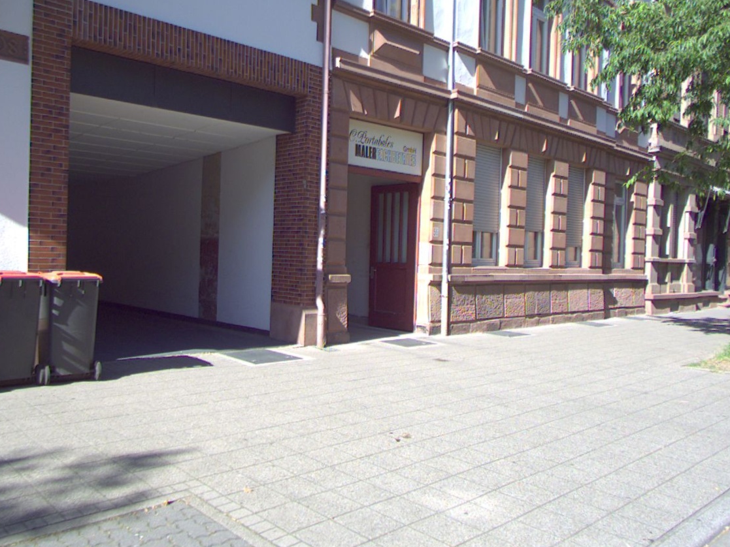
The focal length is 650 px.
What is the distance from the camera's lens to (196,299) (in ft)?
38.0

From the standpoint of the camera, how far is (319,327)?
951cm

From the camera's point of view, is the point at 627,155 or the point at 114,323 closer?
the point at 114,323

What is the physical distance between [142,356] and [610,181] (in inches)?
515

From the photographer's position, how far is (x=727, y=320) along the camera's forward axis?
16.9m

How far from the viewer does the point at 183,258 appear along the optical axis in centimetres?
1184

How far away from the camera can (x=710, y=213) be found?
23.5 m

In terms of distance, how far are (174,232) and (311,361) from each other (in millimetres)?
5353

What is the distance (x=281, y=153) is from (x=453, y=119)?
359 centimetres

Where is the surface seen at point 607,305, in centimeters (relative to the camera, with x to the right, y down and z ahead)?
(570, 73, 1663)

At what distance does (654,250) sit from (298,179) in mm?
12892

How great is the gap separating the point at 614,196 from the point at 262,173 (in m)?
10.3

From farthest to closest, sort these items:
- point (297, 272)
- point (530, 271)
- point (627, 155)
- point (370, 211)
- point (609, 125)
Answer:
point (627, 155)
point (609, 125)
point (530, 271)
point (370, 211)
point (297, 272)

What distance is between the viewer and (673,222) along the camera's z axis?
20.2m

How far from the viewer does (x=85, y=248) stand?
14745 millimetres

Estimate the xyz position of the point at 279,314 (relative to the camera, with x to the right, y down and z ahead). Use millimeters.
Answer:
(-1308, 596, 9784)

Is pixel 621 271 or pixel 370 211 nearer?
pixel 370 211

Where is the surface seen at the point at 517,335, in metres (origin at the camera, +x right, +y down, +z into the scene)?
(2.61, 1.03, 11.90)

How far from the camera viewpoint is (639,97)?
1127cm

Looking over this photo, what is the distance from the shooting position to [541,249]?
14850 millimetres

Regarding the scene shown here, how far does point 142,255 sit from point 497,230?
7192mm

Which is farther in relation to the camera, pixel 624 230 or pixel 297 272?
pixel 624 230

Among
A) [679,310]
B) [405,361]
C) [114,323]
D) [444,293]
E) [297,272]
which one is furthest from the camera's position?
[679,310]
